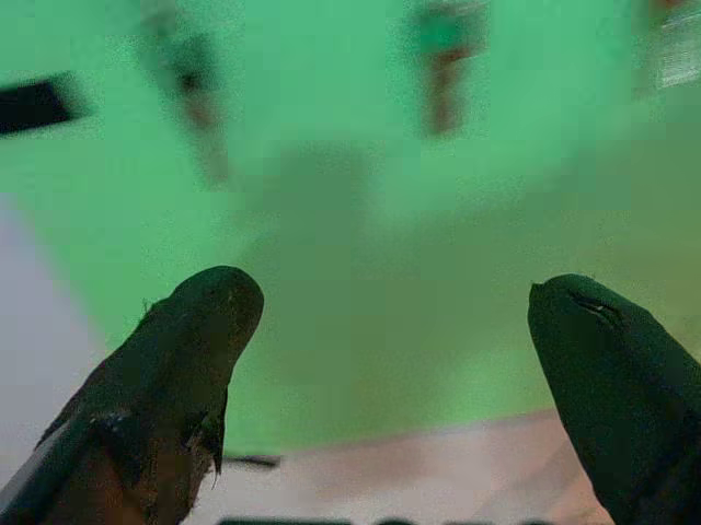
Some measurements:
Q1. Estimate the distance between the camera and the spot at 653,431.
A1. 6.4 cm

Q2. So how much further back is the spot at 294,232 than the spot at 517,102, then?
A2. 3.0 cm

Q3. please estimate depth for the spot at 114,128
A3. 17.0 cm

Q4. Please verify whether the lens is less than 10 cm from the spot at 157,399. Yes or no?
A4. yes

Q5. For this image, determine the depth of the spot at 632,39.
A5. 16.5 cm

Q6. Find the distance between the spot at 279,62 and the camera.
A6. 16.2 cm

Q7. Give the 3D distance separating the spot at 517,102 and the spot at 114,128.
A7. 15.6 cm

